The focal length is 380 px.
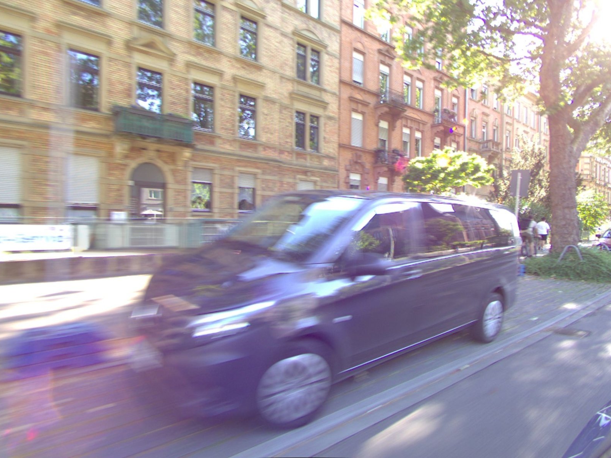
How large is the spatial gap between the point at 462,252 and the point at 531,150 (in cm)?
2995

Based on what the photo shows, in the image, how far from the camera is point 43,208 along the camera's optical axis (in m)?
12.7

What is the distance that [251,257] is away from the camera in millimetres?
3172

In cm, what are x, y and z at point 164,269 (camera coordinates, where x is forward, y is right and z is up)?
(323, -120, -33)

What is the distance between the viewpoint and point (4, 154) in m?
12.1

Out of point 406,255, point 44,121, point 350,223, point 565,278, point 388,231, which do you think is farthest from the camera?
point 44,121

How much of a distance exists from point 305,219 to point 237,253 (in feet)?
6.27

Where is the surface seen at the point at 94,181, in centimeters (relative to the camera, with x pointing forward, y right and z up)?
(1382, -771, 168)

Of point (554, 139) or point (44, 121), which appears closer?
point (554, 139)

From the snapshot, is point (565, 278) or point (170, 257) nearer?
point (170, 257)

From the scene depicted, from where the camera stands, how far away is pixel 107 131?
546 inches

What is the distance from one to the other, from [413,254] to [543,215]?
1059 inches

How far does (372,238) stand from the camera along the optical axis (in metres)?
4.23

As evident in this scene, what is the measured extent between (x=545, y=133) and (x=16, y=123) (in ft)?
160

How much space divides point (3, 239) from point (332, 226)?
7441 mm

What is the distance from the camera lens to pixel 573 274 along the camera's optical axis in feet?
35.0

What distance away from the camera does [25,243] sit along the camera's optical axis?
25.1 ft

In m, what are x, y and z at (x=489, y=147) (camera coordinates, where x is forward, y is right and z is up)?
(32.94, 16.03, 6.79)

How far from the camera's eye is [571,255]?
37.2 ft

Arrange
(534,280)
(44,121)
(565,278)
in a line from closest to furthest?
(534,280)
(565,278)
(44,121)

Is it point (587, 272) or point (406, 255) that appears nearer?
point (406, 255)

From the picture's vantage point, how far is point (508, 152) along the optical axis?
36.7m

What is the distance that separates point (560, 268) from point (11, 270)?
535 inches
